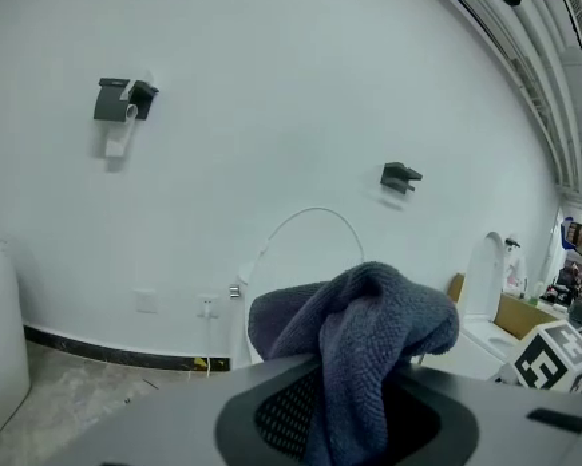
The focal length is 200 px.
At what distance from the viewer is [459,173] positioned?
3.187 feet

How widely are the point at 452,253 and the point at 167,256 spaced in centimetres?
158.2

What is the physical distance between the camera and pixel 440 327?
0.072 metres

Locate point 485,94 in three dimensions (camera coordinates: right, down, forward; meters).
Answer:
(1.334, -1.109, 0.921)

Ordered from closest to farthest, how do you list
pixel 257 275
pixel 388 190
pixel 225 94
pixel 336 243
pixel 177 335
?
1. pixel 257 275
2. pixel 336 243
3. pixel 225 94
4. pixel 177 335
5. pixel 388 190

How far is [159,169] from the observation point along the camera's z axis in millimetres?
664

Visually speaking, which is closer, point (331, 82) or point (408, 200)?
point (331, 82)

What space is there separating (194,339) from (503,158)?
8.022 ft

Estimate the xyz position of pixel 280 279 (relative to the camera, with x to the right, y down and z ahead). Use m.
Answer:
(-0.029, 0.114, 0.502)

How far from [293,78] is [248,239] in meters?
0.634

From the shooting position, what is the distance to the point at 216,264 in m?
0.765

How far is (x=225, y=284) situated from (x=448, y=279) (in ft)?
4.629

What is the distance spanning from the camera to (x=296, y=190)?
0.785m

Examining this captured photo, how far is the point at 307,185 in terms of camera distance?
2.592 feet

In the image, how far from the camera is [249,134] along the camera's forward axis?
2.329ft

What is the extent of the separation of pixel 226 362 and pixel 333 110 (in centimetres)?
116.9

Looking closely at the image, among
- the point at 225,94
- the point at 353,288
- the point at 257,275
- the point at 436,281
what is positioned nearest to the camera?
the point at 353,288

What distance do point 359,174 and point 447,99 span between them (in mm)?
806

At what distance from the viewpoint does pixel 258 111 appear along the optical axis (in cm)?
70.0

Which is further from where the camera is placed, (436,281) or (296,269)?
(436,281)

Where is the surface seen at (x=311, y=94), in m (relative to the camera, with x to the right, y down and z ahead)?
(0.055, -0.540, 0.722)

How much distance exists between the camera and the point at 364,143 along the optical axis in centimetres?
80.8

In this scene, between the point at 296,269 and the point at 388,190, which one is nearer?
the point at 296,269
